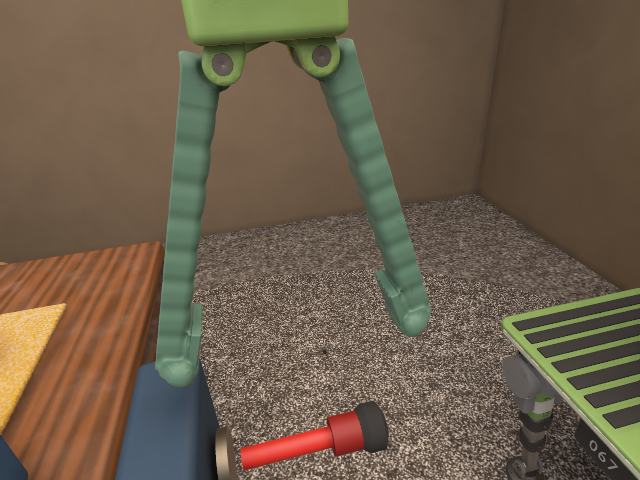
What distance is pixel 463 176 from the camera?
2702mm

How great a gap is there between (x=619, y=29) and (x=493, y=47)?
78.7 cm

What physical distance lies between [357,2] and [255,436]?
6.722 ft

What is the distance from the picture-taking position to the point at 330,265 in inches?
83.02

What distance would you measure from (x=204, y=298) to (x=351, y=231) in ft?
3.150

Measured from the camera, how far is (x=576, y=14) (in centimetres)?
179.5

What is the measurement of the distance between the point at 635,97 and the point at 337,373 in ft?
5.291

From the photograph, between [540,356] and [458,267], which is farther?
[458,267]

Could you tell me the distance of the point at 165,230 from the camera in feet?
7.856

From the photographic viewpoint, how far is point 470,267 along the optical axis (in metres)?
2.021

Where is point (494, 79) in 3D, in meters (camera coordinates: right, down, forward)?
(1.056, -0.972, 2.408)

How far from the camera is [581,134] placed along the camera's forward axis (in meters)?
1.872

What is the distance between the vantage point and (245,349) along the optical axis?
1.611 meters

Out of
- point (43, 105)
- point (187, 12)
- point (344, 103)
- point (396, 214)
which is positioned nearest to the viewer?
point (187, 12)

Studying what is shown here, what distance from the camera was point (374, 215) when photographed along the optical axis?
0.783 ft

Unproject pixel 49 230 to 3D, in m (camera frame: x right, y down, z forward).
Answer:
(-1.521, -0.053, 2.237)

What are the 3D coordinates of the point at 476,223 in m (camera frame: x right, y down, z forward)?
(0.952, -0.100, 2.419)

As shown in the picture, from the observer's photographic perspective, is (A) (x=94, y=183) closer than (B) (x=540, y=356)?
No

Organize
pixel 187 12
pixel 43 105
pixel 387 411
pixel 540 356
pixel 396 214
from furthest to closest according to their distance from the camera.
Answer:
pixel 43 105 > pixel 387 411 > pixel 540 356 > pixel 396 214 > pixel 187 12

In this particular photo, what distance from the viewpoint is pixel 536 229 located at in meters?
2.266

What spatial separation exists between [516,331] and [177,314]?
0.864 meters

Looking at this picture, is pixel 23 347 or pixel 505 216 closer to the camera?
pixel 23 347

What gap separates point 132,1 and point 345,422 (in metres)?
2.151
